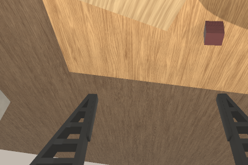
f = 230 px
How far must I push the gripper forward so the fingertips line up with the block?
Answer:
Around 31.7 cm to go.
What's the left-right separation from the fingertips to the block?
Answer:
13.5 cm right, roughly.
